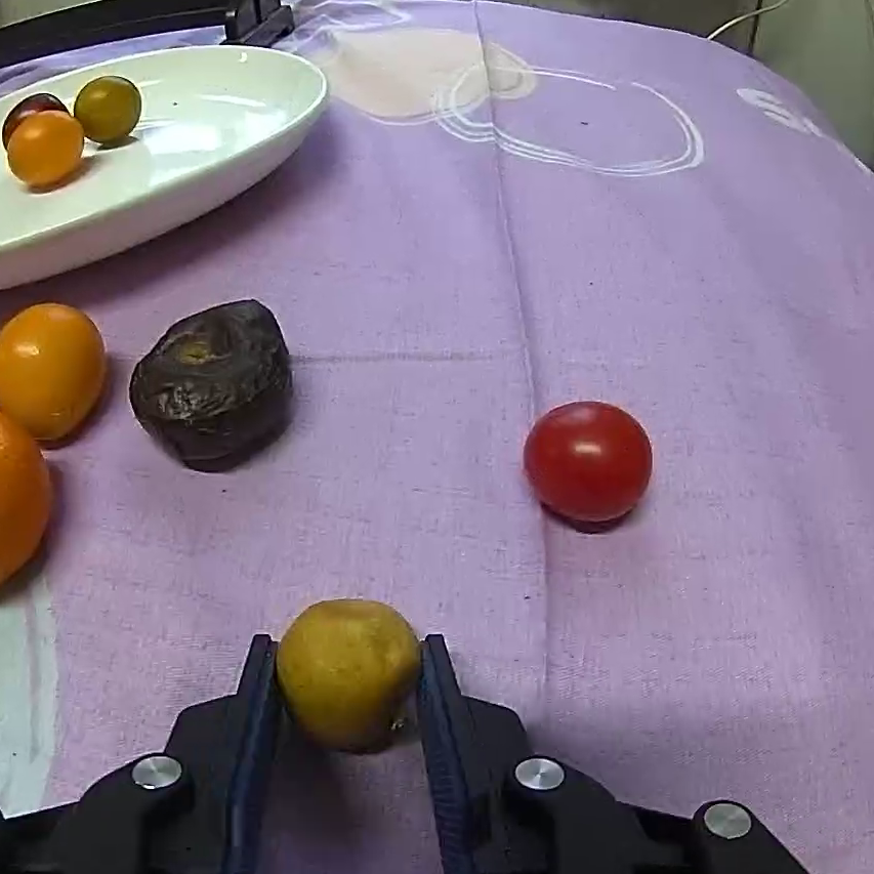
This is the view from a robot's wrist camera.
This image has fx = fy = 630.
A grasp on the small yellow fruit at (x=347, y=674) requires a jaw opening of about 26 mm.
Of the two, the small yellow fruit at (x=347, y=674) and the lone red tomato, the farther is the lone red tomato.
The camera sees the dark fruit at (x=211, y=384) at a depth of 150 mm.
